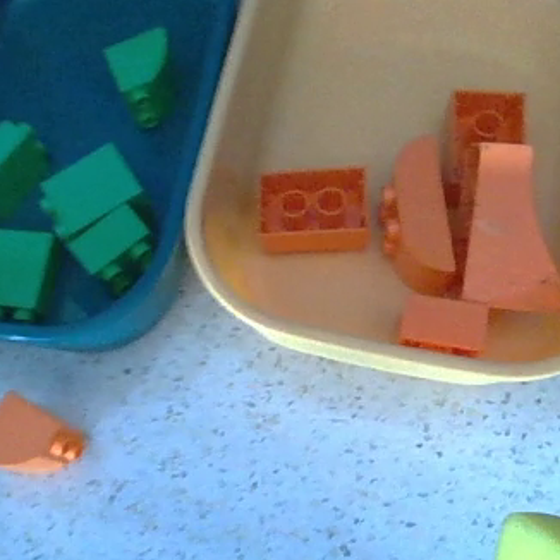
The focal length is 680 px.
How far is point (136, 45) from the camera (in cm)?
32.8
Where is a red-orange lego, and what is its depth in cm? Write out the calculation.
Position in the image: (440, 325)
Endpoints: (402, 318), (487, 332)
Size in the image = √((487 − 402)² + (332 − 318)²) = 86 px
True size ≈ 3.2 cm
Depth = focal length × true size ÷ size in the image = 680 × 3.2 ÷ 86 = 25.3 cm
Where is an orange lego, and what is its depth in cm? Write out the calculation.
Position in the image: (311, 210)
Endpoints: (262, 213), (365, 208)
Size in the image = √((365 − 262)² + (213 − 208)²) = 103 px
True size ≈ 4.5 cm
Depth = focal length × true size ÷ size in the image = 680 × 4.5 ÷ 103 = 29.7 cm
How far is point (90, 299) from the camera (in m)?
0.323
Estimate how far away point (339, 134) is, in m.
0.329
